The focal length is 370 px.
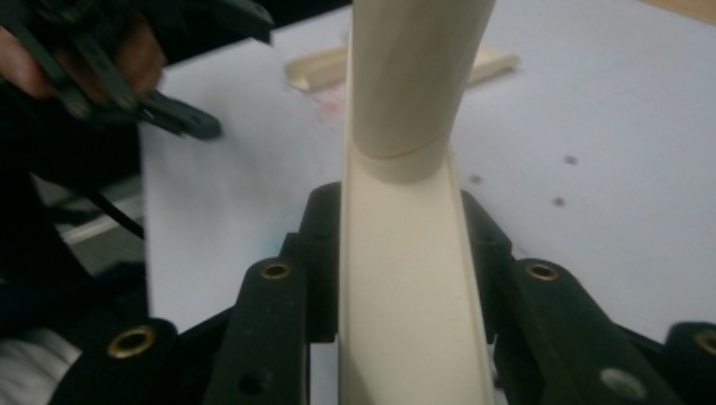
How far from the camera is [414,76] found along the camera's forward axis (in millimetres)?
67

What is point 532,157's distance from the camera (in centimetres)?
25.0

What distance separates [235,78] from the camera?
37.8 centimetres

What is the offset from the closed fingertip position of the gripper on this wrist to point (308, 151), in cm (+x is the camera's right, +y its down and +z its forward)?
(-4.7, -4.7, 17.6)

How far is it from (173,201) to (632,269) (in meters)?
0.296

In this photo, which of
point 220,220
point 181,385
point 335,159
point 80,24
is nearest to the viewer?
point 181,385

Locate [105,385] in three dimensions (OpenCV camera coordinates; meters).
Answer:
(-0.035, 0.026, 0.051)

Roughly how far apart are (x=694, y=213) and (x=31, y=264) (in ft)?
1.543

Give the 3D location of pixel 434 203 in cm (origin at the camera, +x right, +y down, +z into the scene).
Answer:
(1.8, 0.0, 8.6)

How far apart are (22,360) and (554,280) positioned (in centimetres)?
33.2

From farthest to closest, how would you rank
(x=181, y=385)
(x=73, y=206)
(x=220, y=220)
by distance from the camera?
1. (x=73, y=206)
2. (x=220, y=220)
3. (x=181, y=385)

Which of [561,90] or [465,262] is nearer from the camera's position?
[465,262]

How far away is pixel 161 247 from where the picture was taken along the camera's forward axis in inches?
9.76

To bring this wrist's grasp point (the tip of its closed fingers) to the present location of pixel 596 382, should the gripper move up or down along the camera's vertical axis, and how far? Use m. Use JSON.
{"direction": "down", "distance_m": 0.017}

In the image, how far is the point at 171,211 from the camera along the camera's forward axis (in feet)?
0.880

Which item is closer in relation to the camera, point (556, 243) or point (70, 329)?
point (556, 243)

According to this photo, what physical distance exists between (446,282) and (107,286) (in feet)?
1.116

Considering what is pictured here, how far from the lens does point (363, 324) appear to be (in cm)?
7.1

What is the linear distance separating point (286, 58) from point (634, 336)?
0.390 m

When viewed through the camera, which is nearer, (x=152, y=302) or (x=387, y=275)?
(x=387, y=275)

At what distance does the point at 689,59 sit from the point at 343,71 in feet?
0.930

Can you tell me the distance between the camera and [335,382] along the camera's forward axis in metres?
0.176

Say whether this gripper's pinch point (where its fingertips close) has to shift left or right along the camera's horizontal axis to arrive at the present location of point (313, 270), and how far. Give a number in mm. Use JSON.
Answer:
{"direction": "left", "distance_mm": 18}

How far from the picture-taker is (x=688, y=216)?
0.672 feet

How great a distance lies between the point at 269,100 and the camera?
343 mm

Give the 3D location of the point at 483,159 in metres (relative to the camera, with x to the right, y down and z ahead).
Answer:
(0.088, -0.030, 0.256)

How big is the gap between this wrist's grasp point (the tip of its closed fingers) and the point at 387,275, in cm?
3.7
